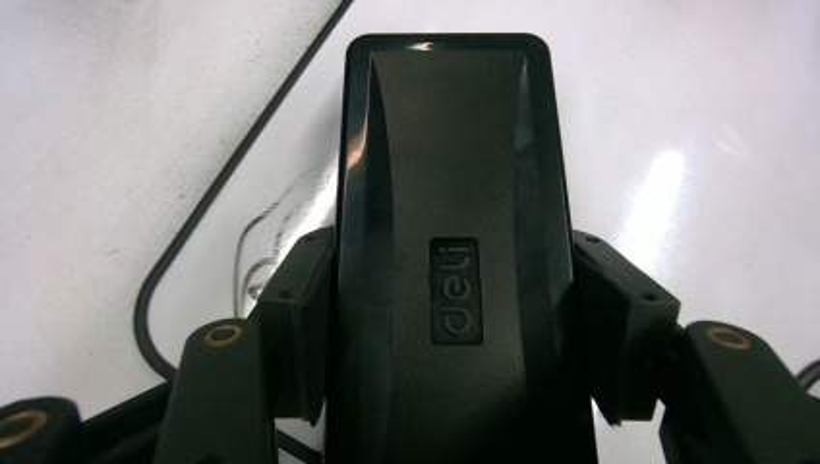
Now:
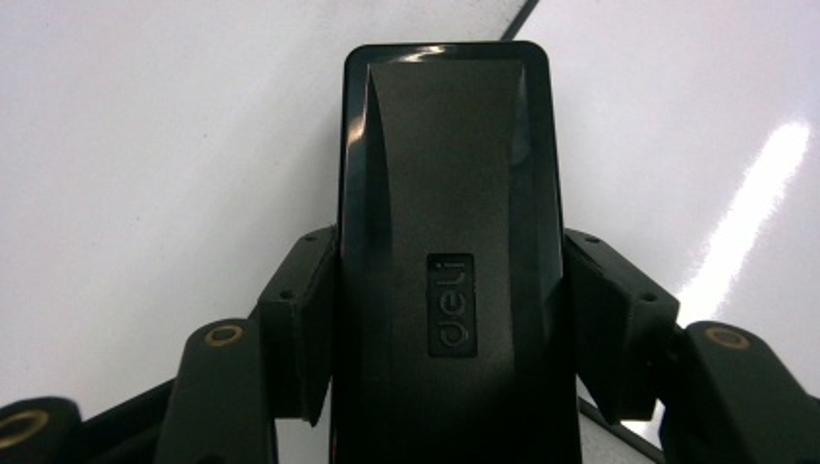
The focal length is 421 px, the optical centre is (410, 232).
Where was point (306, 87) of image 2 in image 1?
[72, 151]
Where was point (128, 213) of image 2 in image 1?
out of view
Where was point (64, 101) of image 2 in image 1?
out of view
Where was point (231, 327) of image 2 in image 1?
on the gripper
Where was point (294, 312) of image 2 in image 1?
on the gripper
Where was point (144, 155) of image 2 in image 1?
out of view
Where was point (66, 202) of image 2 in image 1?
out of view
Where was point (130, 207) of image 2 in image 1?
out of view
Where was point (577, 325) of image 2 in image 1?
on the gripper
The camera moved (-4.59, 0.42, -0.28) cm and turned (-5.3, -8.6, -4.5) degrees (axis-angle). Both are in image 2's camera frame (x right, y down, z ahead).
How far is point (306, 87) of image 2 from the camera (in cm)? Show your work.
Same point in image 1: (72, 151)
Lens distortion: small
Without the rotation = (72, 151) rotated by (5.3, 8.6, 4.5) degrees = (167, 98)
Parallax in x = 167 - 306 = -139 px
Pixels from centre = 167 - 410 = -243 px
Depth = (focal length * move right - pixels from centre * move ahead) / parallax = (421 * (-4.59) - (-243) * (-0.28)) / (-139) = (-1932.39 - 68.04) / (-139) = -2000.43 / (-139) = 14.4 cm
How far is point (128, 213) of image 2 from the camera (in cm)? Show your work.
Same point in image 1: out of view, so can't triangulate
Depth ≈ 14.0 cm
